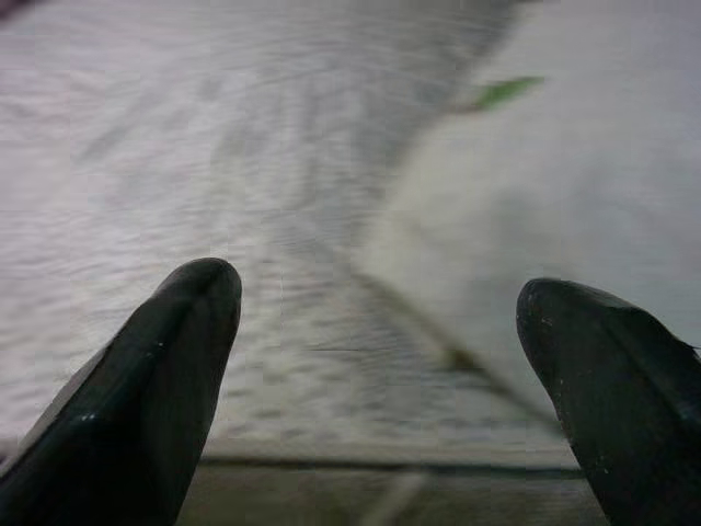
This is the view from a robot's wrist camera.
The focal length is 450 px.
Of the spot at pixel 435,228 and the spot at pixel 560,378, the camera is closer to the spot at pixel 560,378.
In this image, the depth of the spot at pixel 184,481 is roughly 74 mm.
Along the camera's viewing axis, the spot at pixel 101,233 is 353 mm out.
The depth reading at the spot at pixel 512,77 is 261 mm.
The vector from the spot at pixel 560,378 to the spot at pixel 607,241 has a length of 113 mm.
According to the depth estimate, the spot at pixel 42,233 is 355 mm from the camera.
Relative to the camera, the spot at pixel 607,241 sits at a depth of 177 mm.
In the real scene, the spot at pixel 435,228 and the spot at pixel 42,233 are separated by 323 mm, point to point.
